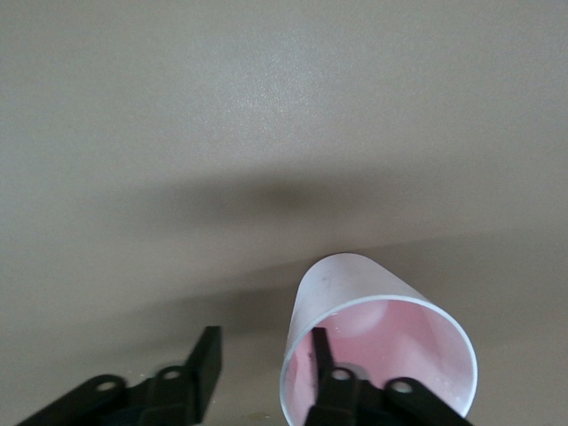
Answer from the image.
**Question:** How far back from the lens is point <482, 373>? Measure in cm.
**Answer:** Roughly 22.3 centimetres from the viewpoint.

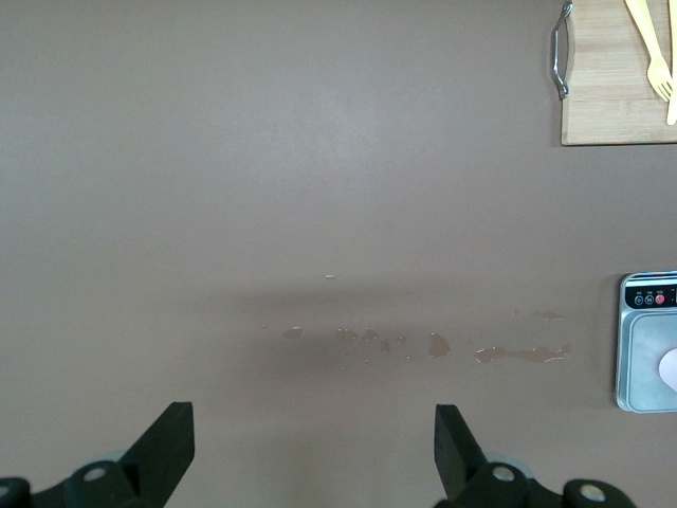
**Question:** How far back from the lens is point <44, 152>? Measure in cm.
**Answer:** Roughly 54.3 centimetres from the viewpoint.

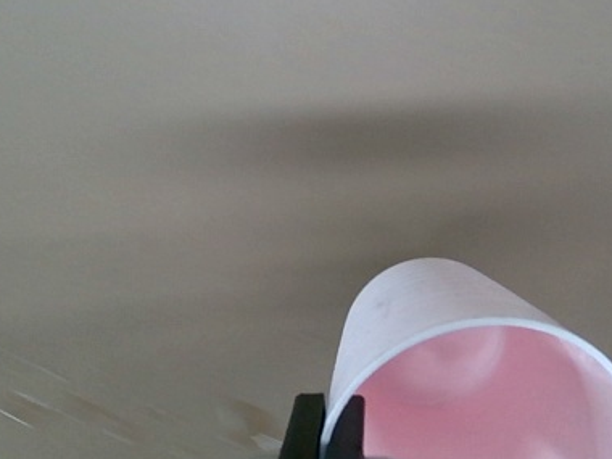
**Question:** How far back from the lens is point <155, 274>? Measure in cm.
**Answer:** Roughly 36.6 centimetres from the viewpoint.

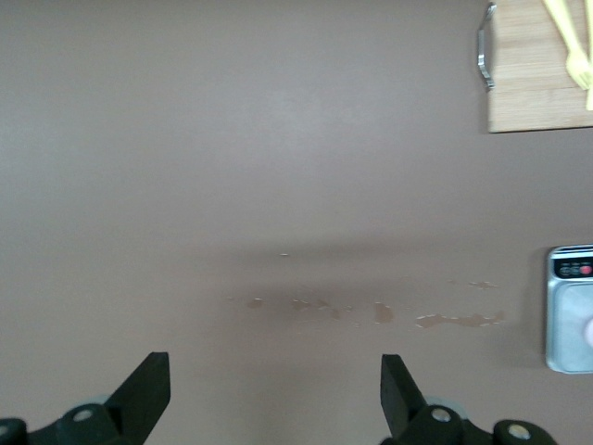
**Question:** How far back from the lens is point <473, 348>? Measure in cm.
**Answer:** Roughly 58.2 centimetres from the viewpoint.

